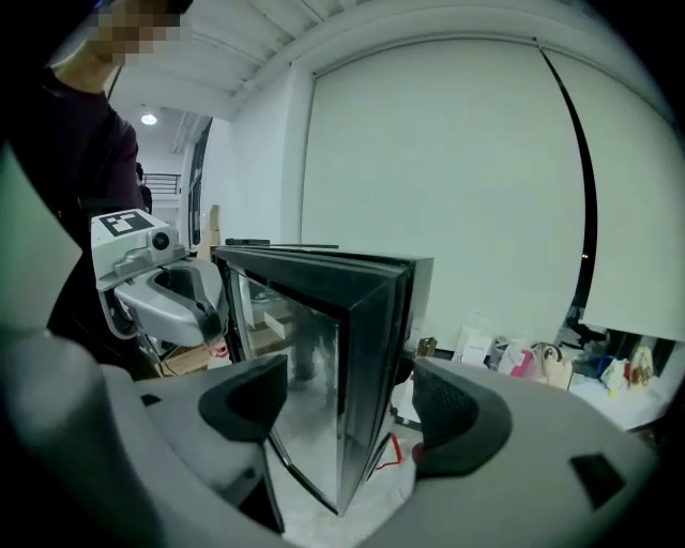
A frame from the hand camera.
The z-distance from the camera to point 455,200 is 64 centimetres.
The distance separating point 270,183 and point 249,145 is roughly 68 centimetres.
Seen from the camera, point 478,334 lies at a depth of 66 centimetres.
